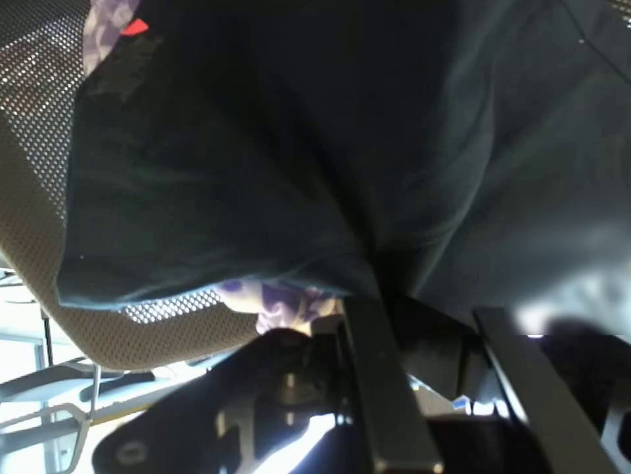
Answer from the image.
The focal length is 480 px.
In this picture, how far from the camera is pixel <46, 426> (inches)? 79.0 inches.
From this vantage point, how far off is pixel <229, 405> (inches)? 3.6 inches.
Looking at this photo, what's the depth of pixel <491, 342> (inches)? 4.3 inches.
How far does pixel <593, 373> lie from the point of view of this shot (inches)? 4.4 inches.
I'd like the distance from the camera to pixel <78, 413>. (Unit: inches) 82.7 inches.
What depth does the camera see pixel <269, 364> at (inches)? 4.2 inches.
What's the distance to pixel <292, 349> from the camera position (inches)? 4.5 inches.
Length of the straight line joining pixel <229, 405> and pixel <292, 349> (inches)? 1.0 inches.
